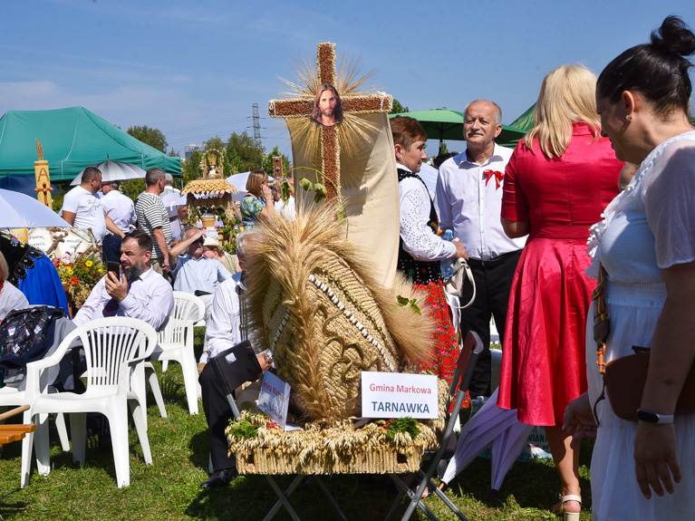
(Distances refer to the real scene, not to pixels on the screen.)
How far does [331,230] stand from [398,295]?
45 cm

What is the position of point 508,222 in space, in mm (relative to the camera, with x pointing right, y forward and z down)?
(779, 3512, -184)

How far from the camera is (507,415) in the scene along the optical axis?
4.13 meters

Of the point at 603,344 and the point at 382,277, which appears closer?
the point at 603,344

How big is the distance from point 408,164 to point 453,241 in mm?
576

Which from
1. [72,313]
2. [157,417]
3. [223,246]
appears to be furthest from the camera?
[223,246]

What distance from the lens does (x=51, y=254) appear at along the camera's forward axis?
28.9 ft

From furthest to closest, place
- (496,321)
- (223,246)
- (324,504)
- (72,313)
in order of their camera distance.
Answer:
(223,246) → (72,313) → (496,321) → (324,504)

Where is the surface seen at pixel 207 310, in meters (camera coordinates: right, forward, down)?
(-1.54, 7.89, 0.55)

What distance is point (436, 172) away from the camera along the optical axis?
884 centimetres

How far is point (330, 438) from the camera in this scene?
2.73 metres

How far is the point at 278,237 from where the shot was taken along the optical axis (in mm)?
2654

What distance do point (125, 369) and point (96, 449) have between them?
2.86 feet

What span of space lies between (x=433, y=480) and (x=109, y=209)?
312 inches

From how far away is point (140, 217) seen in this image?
9851mm

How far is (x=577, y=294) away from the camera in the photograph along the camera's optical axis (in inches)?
133

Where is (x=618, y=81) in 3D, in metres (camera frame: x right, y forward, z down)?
(0.66, 1.77, -0.44)

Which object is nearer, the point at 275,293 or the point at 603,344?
the point at 603,344

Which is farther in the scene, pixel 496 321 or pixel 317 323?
pixel 496 321

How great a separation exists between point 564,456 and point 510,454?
1.65 feet

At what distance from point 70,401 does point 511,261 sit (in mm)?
3054

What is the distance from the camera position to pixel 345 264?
270 centimetres

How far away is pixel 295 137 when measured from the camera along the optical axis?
2840 millimetres
